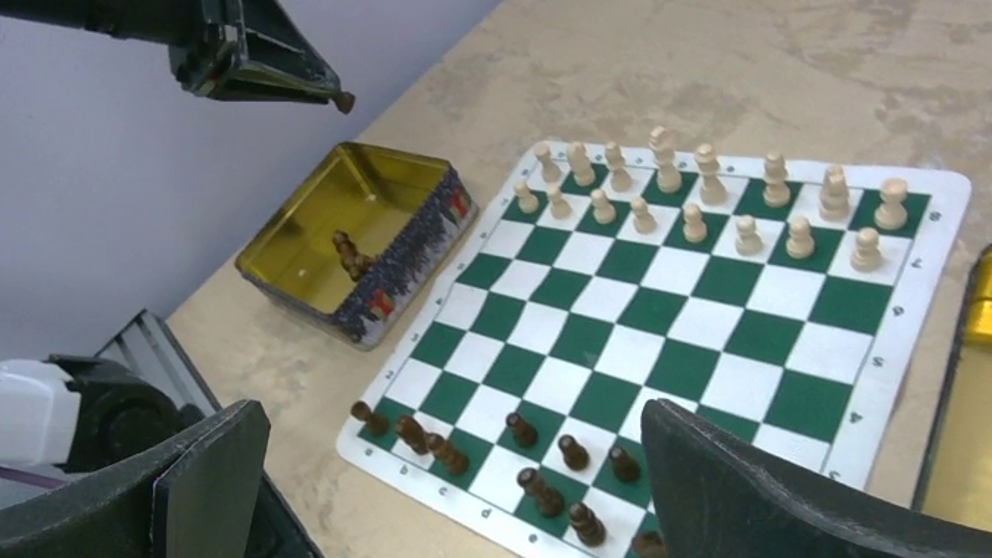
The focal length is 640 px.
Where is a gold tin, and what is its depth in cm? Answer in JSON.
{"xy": [380, 193], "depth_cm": 64.8}
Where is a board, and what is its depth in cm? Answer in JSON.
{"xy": [587, 318], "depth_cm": 45.8}
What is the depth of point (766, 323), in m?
0.398
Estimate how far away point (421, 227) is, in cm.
52.8
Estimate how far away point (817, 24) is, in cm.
52.5
